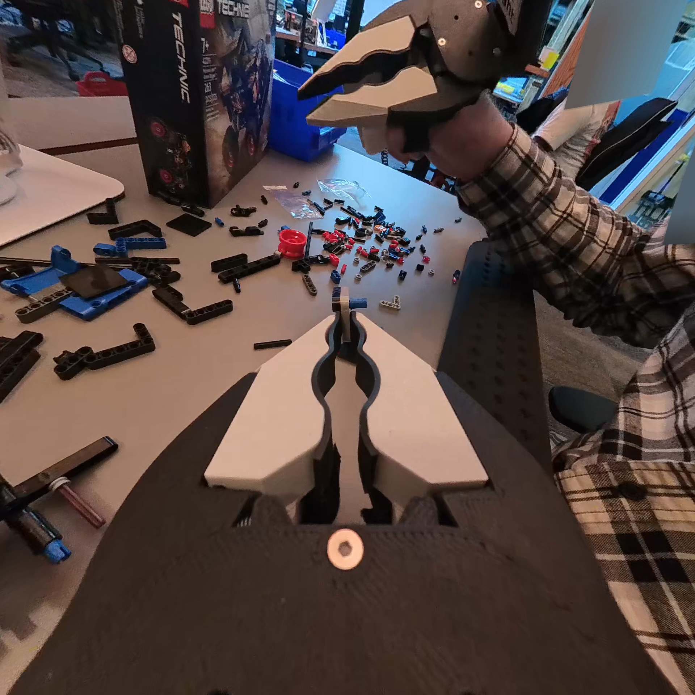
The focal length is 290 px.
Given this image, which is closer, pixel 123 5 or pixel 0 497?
pixel 0 497

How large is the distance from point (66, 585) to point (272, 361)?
0.461 feet

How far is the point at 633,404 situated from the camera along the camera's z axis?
0.239m

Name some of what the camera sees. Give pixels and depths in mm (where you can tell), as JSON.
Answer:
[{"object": "blue pin", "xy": [358, 302], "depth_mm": 138}, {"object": "plaid sleeve", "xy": [557, 225], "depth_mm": 316}, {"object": "empty clear bag", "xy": [342, 188]}, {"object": "set box", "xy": [195, 98], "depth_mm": 278}, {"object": "blue bin", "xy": [297, 113], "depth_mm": 492}, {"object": "red wheel hub", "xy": [292, 243], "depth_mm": 331}]

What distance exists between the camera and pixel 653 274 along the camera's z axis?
0.994 feet

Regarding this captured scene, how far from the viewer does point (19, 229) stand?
250 millimetres

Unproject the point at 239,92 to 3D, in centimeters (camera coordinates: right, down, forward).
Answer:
(-13.0, -30.7, 35.2)

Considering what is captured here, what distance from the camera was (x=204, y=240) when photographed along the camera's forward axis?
31.2 cm

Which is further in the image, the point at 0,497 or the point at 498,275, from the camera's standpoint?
the point at 498,275

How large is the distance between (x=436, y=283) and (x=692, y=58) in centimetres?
556.8

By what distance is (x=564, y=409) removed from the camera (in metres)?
0.422

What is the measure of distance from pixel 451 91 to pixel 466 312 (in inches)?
7.57

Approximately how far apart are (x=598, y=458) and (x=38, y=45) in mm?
4893

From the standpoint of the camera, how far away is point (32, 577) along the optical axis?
0.412ft

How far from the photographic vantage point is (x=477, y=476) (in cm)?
6.5

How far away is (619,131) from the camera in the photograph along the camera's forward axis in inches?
61.57

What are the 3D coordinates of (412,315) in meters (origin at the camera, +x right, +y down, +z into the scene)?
(0.072, -0.035, 0.321)

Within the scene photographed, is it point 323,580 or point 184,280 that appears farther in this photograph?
point 184,280
